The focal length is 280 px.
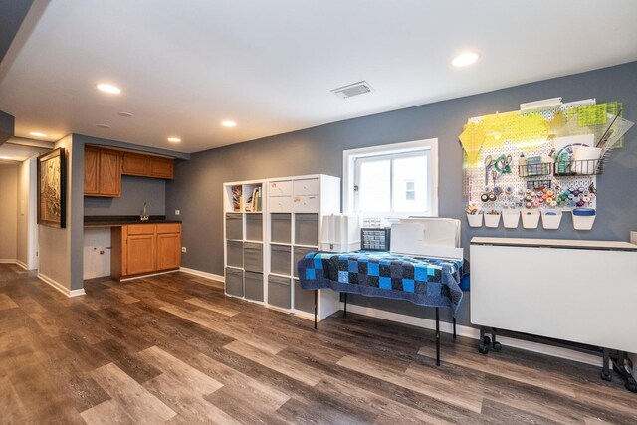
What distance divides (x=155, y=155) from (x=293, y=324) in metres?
4.00

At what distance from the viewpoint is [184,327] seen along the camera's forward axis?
2883mm

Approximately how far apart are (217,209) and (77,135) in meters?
2.13

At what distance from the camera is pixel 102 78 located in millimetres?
2320

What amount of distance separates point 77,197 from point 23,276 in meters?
2.43

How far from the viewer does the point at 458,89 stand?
2.56 meters

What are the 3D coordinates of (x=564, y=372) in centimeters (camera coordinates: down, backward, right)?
(118, -209, 182)

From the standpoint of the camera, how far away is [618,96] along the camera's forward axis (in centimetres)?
215

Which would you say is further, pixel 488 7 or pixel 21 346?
pixel 21 346

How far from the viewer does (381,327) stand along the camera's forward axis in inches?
115

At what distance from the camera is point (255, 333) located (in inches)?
108

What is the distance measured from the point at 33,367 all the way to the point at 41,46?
2.31 meters

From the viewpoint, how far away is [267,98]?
9.11 feet

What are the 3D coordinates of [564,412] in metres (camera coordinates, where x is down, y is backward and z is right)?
(1.19, -1.68, 1.46)

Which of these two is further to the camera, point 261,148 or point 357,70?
point 261,148

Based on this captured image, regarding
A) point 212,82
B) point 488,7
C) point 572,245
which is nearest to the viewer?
point 488,7

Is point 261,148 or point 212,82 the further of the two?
point 261,148

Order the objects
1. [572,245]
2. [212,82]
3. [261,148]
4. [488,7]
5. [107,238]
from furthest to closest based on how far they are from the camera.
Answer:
1. [107,238]
2. [261,148]
3. [212,82]
4. [572,245]
5. [488,7]

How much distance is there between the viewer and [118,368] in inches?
83.8

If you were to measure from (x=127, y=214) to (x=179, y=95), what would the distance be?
3698mm

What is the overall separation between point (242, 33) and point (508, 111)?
230 cm

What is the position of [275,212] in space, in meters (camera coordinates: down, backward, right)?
(0.00, -3.47, -0.53)

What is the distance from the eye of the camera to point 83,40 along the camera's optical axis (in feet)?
5.98
